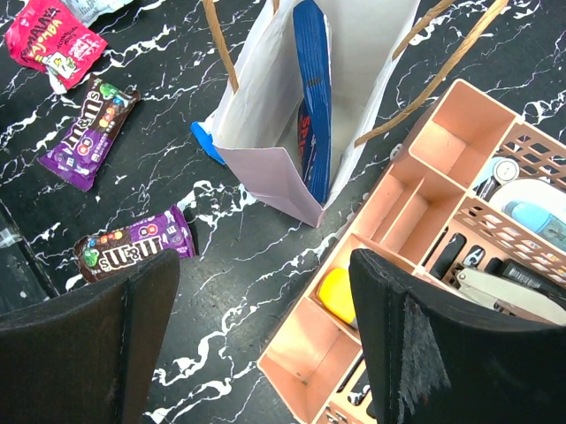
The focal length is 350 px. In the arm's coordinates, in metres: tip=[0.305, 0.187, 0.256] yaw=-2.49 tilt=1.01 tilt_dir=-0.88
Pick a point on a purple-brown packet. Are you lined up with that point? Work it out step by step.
Purple-brown packet: at (75, 159)
Where the gripper would land if lowered vertically: (284, 258)
Offset right in the picture ≈ -0.231 m
Offset up in the picture ≈ 0.109 m
Picture right, in the arm's axes = (cos(yaw), sin(yaw)) = (cos(-2.49), sin(-2.49)) = (-0.795, -0.606)
Picture up, in the arm's axes = (-sin(yaw), cos(yaw)) = (0.606, -0.795)
Move = offset right · picture right + offset up · picture up = -0.231 · (-0.795, -0.606) + 0.109 · (0.606, -0.795) = (0.250, 0.053) m
New position = tip + move = (0.305, 0.187) + (0.250, 0.053) = (0.555, 0.240) m
Distance to move = √(0.250² + 0.053²) = 0.256 m
Lined up (within 0.02 m)? 0.256 ≥ 0.02, so no
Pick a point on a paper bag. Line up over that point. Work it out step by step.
Paper bag: at (248, 134)
Where the gripper would land if lowered vertically: (284, 258)
Offset right in the picture ≈ -0.023 m
Offset up in the picture ≈ 0.094 m
Picture right, in the arm's axes = (cos(yaw), sin(yaw)) = (cos(-2.49), sin(-2.49)) = (-0.795, -0.606)
Picture up, in the arm's axes = (-sin(yaw), cos(yaw)) = (0.606, -0.795)
Move = offset right · picture right + offset up · picture up = -0.023 · (-0.795, -0.606) + 0.094 · (0.606, -0.795) = (0.075, -0.061) m
New position = tip + move = (0.305, 0.187) + (0.075, -0.061) = (0.380, 0.126) m
Distance to move = √(0.075² + (-0.061)²) = 0.097 m
Already lined up (within 0.02 m)? 0.097 ≥ 0.02, so no
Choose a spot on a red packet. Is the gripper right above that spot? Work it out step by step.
Red packet: at (46, 37)
Where the gripper would land if lowered vertically: (284, 258)
Offset right in the picture ≈ -0.276 m
Offset up in the picture ≈ 0.257 m
Picture right, in the arm's axes = (cos(yaw), sin(yaw)) = (cos(-2.49), sin(-2.49)) = (-0.795, -0.606)
Picture up, in the arm's axes = (-sin(yaw), cos(yaw)) = (0.606, -0.795)
Move = offset right · picture right + offset up · picture up = -0.276 · (-0.795, -0.606) + 0.257 · (0.606, -0.795) = (0.375, -0.037) m
New position = tip + move = (0.305, 0.187) + (0.375, -0.037) = (0.680, 0.150) m
Distance to move = √(0.375² + (-0.037)²) = 0.377 m
Lined up (within 0.02 m)? 0.377 ≥ 0.02, so no
